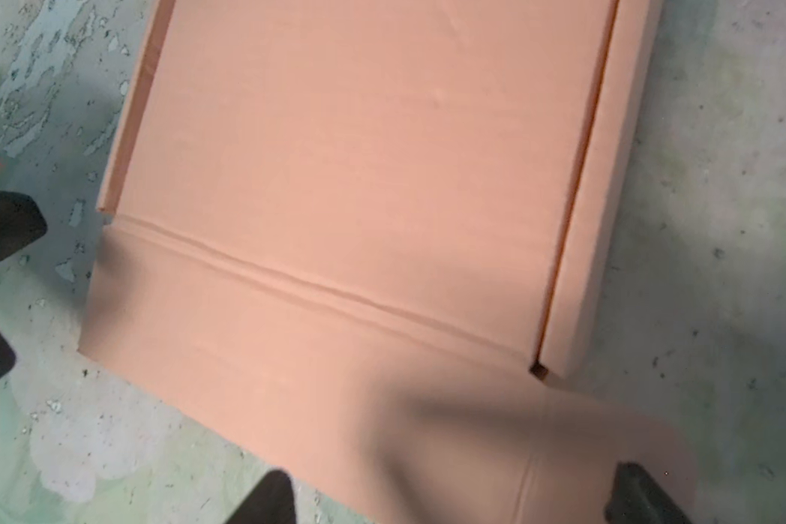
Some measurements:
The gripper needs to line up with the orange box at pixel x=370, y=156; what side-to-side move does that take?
left by 1.7 centimeters

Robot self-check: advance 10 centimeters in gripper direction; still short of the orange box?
nope

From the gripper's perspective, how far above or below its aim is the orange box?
up by 4.1 centimeters

